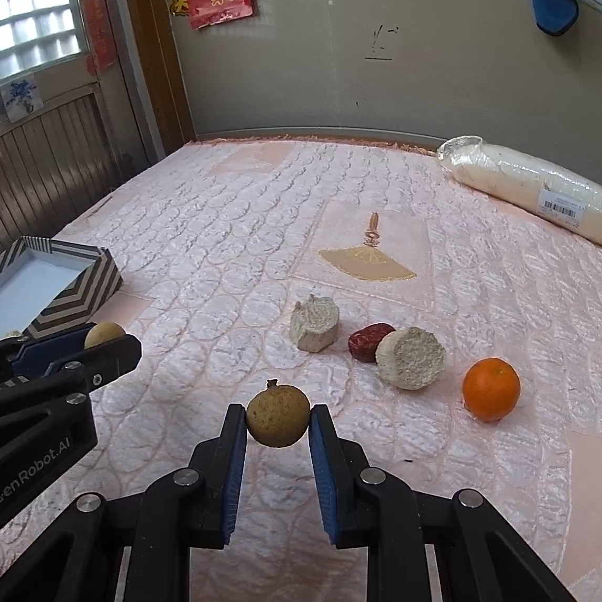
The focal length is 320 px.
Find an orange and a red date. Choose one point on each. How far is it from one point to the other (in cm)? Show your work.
Orange: pixel (490, 389), depth ≈ 12.7 cm
Red date: pixel (367, 341), depth ≈ 16.7 cm
Offset across the image ≈ 5.8 cm
Depth offset = 16.7 - 12.7 = 4.0 cm
Total distance = sqrt(offset across the image^2 + depth offset^2) = sqrt(5.8^2 + 4.0^2) = 7.0 cm
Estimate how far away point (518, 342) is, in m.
0.165
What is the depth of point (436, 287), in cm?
20.8
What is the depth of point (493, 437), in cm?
13.0
